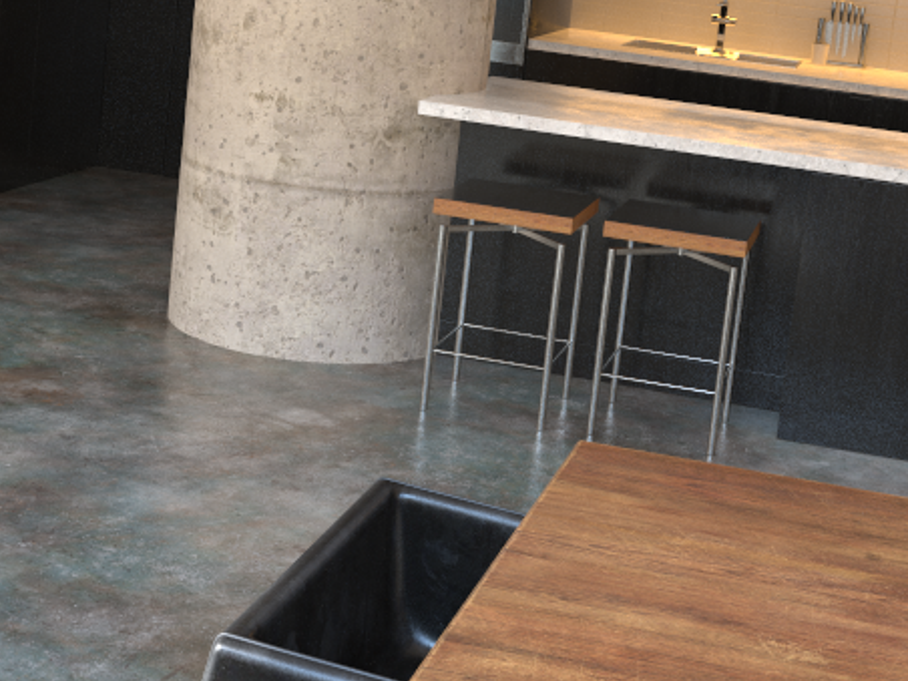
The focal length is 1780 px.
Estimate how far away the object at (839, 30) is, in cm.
928.9
